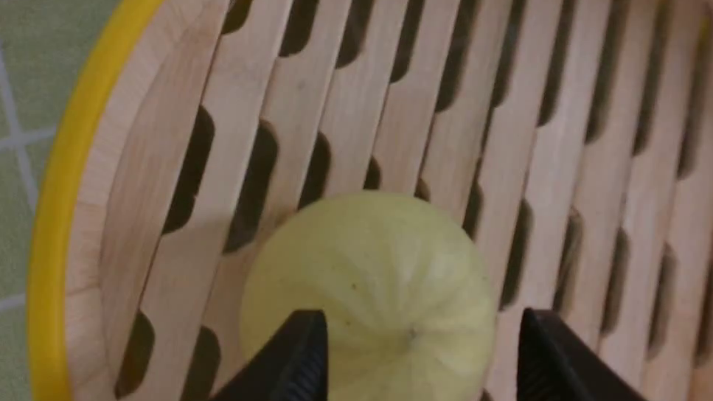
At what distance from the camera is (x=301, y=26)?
0.171 meters

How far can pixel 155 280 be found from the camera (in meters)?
0.156

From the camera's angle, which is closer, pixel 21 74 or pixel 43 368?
pixel 43 368

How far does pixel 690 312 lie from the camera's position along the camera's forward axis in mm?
187

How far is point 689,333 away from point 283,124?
128mm

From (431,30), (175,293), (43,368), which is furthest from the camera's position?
(431,30)

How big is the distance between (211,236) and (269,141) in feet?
0.090

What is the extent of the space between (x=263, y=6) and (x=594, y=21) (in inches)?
3.69

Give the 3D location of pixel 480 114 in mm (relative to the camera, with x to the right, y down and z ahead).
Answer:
(34, -23, 179)

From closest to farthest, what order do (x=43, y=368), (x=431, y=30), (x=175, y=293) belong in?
(x=43, y=368), (x=175, y=293), (x=431, y=30)

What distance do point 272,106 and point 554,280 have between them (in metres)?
0.088

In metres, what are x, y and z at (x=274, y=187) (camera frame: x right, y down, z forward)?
(-0.020, -0.003, 0.165)

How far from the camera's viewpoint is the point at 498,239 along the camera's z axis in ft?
0.576

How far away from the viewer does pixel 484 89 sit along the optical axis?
7.06 inches

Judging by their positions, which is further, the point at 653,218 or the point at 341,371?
the point at 653,218

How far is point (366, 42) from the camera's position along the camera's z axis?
17.2 centimetres

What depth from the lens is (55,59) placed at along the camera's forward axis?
0.187 meters

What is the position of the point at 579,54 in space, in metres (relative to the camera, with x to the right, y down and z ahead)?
(0.064, -0.042, 0.185)

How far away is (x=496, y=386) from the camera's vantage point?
17.2cm

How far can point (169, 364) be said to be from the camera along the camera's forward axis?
15.5 centimetres

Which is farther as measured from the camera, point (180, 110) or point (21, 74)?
point (21, 74)

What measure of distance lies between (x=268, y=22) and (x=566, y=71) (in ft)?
0.273
